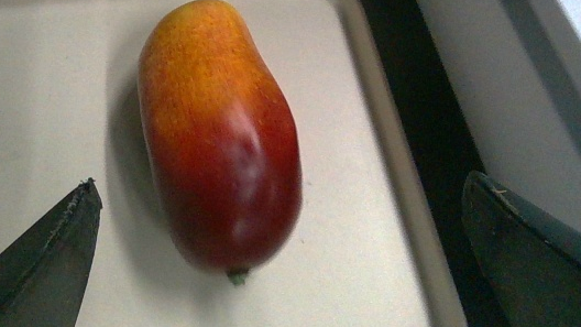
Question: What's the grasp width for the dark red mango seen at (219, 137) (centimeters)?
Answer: Approximately 5.6 cm.

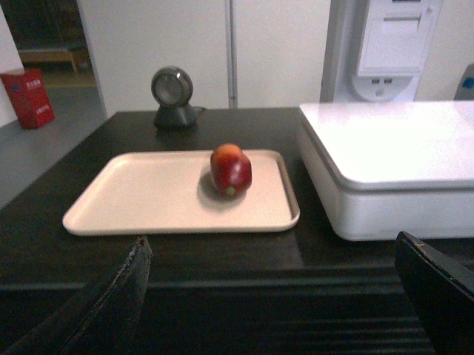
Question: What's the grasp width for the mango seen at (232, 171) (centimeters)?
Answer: Approximately 5.6 cm.

